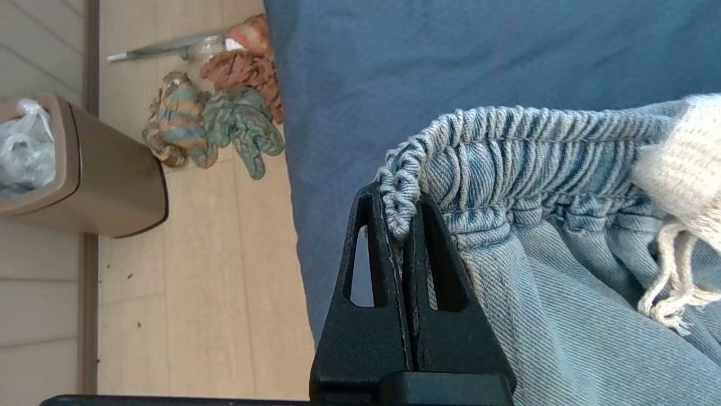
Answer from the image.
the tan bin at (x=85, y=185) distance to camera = 643 mm
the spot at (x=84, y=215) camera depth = 701 mm
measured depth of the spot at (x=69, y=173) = 614 mm
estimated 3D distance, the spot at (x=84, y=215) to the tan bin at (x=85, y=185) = 92 mm
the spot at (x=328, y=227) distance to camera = 281 mm
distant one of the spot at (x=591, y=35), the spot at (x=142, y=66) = the spot at (x=142, y=66)
